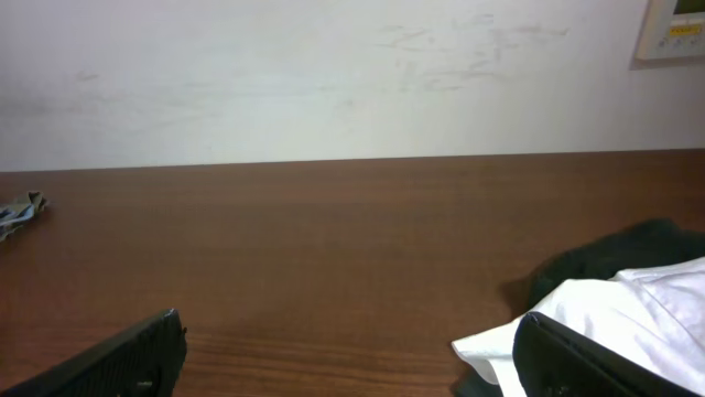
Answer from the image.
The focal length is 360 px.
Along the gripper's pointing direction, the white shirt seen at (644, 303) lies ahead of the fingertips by 5.3 inches.
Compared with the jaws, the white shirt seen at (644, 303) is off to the right.
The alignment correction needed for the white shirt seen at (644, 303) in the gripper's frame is 8.5 inches to the right and 4.3 inches down.
